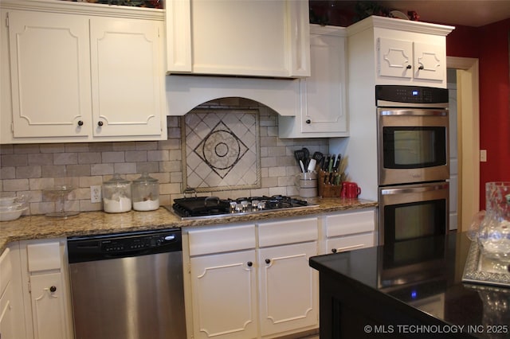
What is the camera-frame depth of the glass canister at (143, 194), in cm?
276.6
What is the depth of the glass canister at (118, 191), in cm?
271.3
